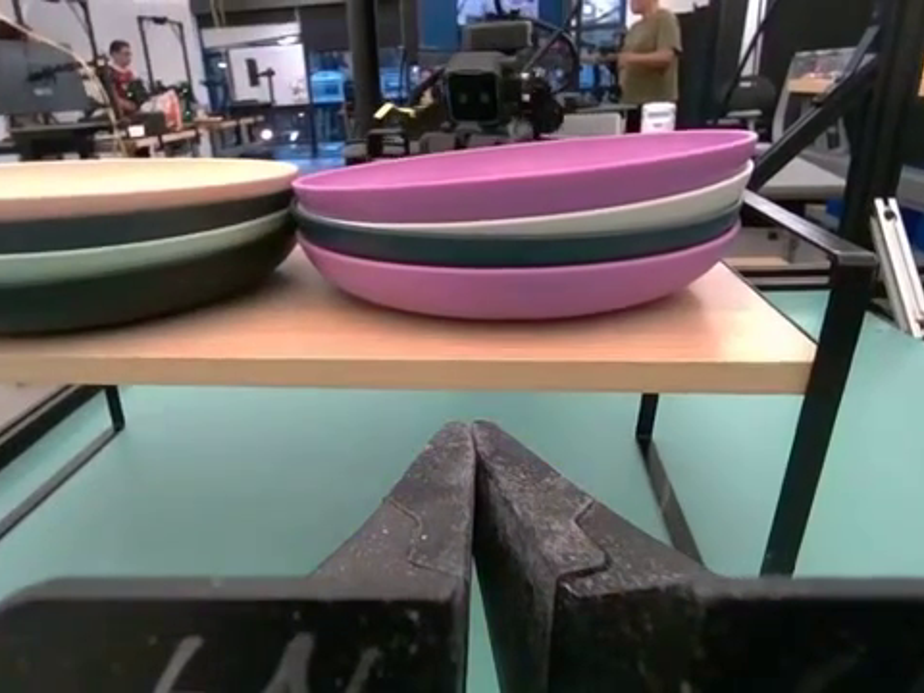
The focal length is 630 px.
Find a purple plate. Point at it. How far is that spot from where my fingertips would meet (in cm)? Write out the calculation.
Where the fingertips would meet: at (473, 461), depth ≈ 11.0 cm
Purple plate: at (561, 176), depth ≈ 18.8 cm
Ahead = object depth − fingertip depth = 18.8 − 11.0 = 7.8 cm
Right of the fingertips ≈ 3.4 cm
Down from the fingertips ≈ -7.2 cm
Distance = √(ahead² + right² + down²) = √(7.8² + 3.4² + (-7.2)²) = 11.1 cm
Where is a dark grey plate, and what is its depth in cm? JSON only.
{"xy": [126, 297], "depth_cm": 23.2}
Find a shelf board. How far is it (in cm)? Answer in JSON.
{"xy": [291, 335], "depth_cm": 23.2}
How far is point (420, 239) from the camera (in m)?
0.20
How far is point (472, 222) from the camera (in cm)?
19.6
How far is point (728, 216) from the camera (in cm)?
22.3
